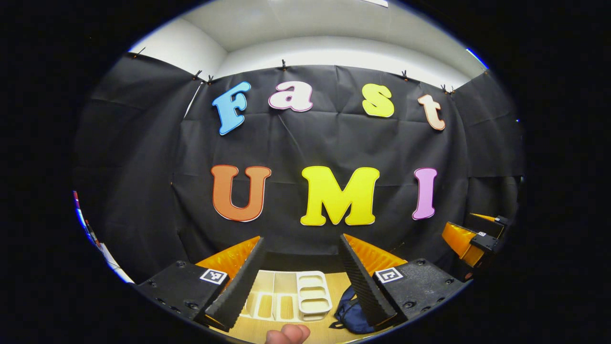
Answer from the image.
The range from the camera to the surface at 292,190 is 64.6 cm.
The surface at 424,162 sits 58.9 cm from the camera.
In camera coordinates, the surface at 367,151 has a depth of 63.7 cm.
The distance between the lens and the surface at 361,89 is 66.3 cm.
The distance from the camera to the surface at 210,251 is 62.9 cm.
